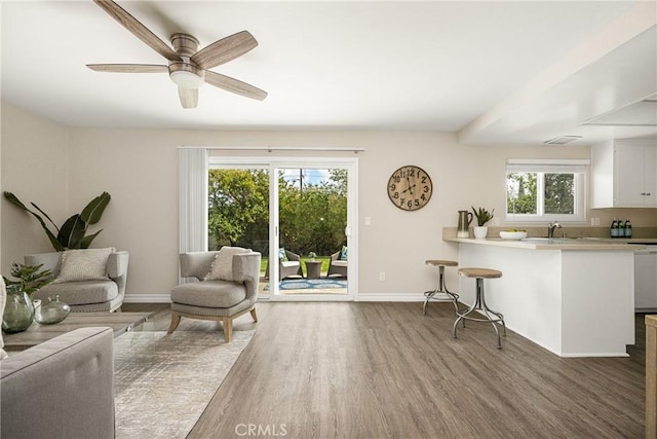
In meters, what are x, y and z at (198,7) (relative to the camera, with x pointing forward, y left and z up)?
(2.02, 0.79, 1.28)

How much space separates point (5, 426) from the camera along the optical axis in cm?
87

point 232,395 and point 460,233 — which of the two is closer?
point 232,395

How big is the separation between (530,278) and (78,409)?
138 inches

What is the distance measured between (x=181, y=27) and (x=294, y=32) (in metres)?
0.75

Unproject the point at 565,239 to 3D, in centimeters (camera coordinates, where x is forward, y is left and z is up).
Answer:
(442, -314, -26)

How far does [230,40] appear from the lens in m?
1.99

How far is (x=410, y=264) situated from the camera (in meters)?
4.79

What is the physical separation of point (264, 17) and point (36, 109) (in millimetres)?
3489

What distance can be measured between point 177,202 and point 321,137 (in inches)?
88.1

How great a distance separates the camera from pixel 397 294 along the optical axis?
15.6 feet

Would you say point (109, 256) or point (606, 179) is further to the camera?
point (606, 179)

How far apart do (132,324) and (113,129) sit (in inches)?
138

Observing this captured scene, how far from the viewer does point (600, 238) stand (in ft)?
15.6

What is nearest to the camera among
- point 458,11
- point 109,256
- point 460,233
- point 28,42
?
point 458,11

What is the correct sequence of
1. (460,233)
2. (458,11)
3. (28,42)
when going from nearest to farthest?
(458,11), (28,42), (460,233)

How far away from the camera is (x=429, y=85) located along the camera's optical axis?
124 inches

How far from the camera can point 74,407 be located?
113cm

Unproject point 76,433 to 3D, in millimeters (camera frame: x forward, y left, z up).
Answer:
(1135, 858, -727)

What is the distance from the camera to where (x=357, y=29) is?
2.25 m

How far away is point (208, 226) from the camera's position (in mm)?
4840

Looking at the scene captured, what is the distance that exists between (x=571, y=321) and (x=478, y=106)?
7.62ft

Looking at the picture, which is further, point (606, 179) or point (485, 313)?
point (606, 179)
